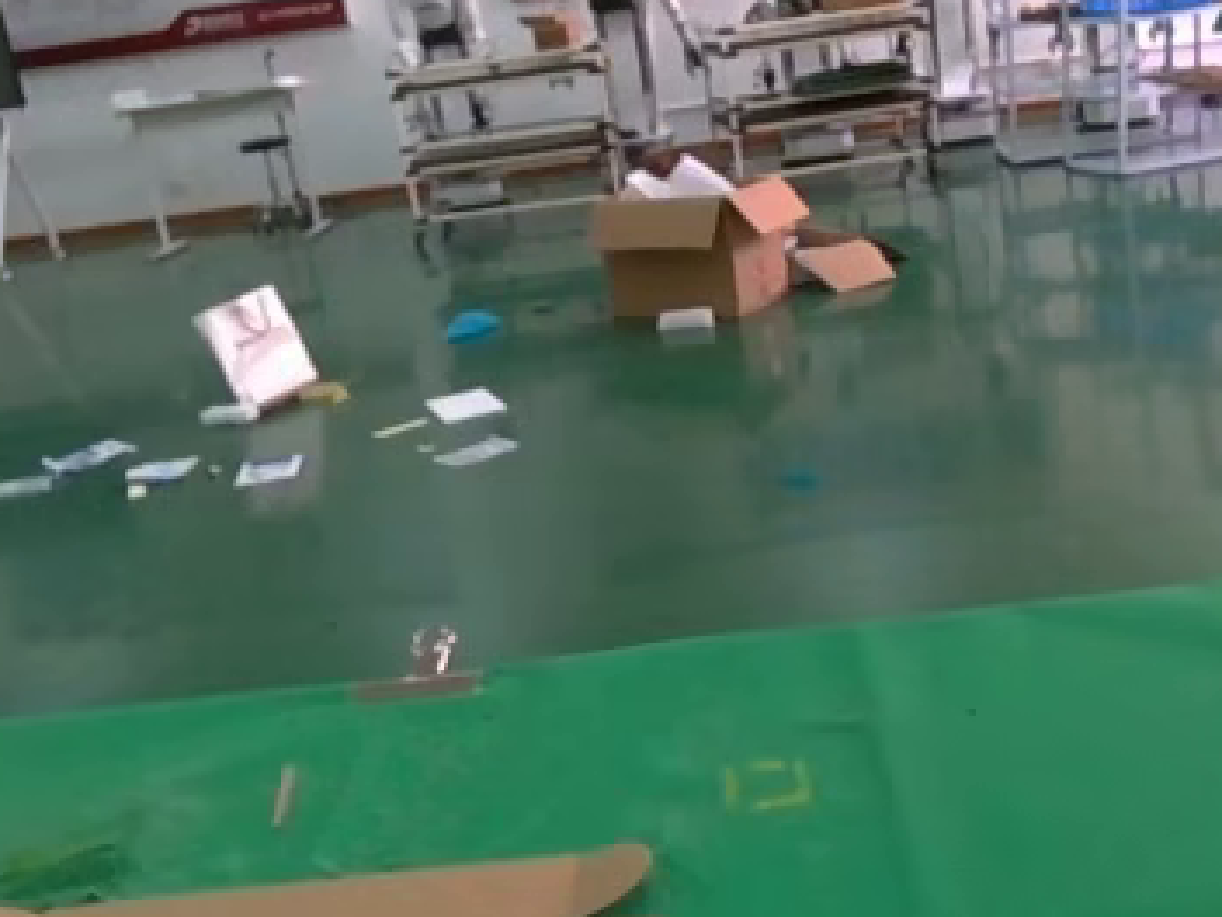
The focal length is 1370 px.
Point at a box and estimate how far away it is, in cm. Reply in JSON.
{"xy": [675, 251], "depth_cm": 435.8}
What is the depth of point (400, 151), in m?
7.247
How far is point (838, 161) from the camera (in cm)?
724.7
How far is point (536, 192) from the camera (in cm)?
698.9
